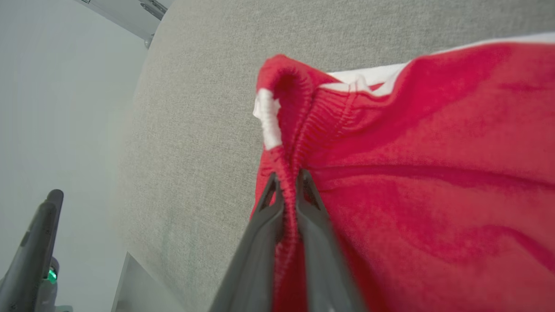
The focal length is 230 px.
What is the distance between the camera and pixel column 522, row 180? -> Pixel column 522, row 180 sits about 9.3 centimetres away.
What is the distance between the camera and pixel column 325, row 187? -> Pixel column 325, row 187 sits about 13.6 centimetres away.
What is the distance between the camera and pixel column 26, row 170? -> Pixel column 26, row 170 sits about 54.5 centimetres away.
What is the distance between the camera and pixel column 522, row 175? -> Pixel column 522, row 175 sits about 9.1 centimetres away.
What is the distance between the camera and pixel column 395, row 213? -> Pixel column 395, row 213 sits about 12.1 centimetres away.
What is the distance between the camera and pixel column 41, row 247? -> Pixel column 41, row 247 sits about 15.8 centimetres away.
